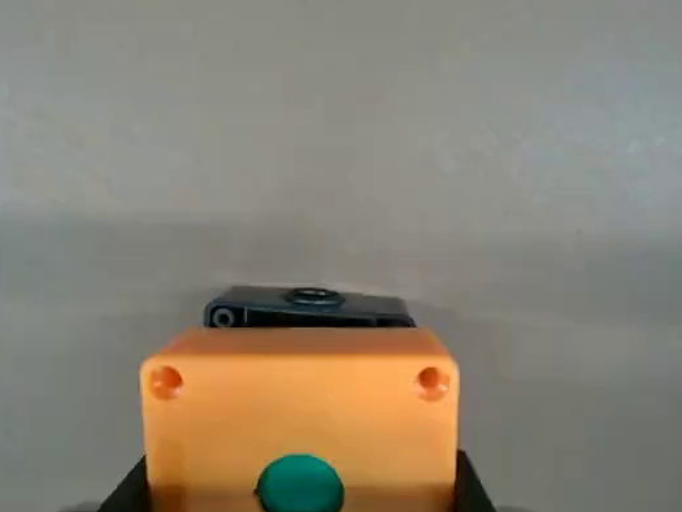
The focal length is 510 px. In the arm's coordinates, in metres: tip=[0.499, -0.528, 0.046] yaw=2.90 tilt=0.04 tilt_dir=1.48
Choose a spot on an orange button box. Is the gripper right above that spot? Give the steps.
Orange button box: pixel (299, 461)
Going straight down, the gripper lands at: (310, 461)
Offset right in the picture ≈ -0.001 m
Offset up in the picture ≈ 0.015 m
Picture right, in the arm's axes = (cos(yaw), sin(yaw)) = (cos(2.90), sin(2.90)) = (-0.971, 0.239)
Picture up, in the arm's axes = (-sin(yaw), cos(yaw)) = (-0.239, -0.971)
Move = offset right * picture right + offset up * picture up = -0.001 * (-0.971, 0.239) + 0.015 * (-0.239, -0.971) = (-0.003, -0.015) m
New position = tip + move = (0.499, -0.528) + (-0.003, -0.015) = (0.496, -0.543) m
Length of the move = sqrt((-0.003)^2 + (-0.015)^2) = 0.015 m
Lined up (within 0.02 m)? 0.015 < 0.02, so yes
